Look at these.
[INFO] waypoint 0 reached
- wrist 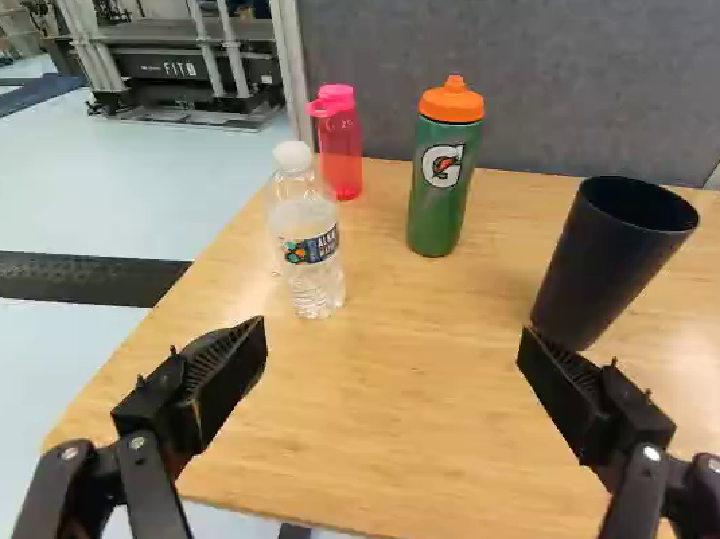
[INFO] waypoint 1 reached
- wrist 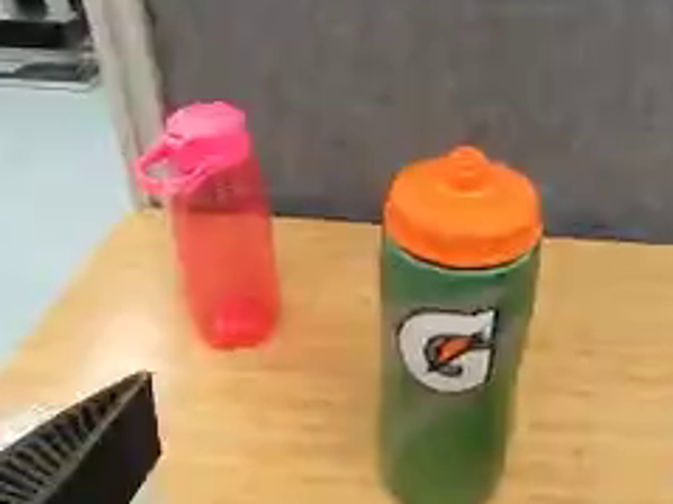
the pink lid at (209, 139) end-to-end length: 72 mm
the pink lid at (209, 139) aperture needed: 45 mm
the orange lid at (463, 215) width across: 65 mm
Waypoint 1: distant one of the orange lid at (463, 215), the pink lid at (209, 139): The pink lid
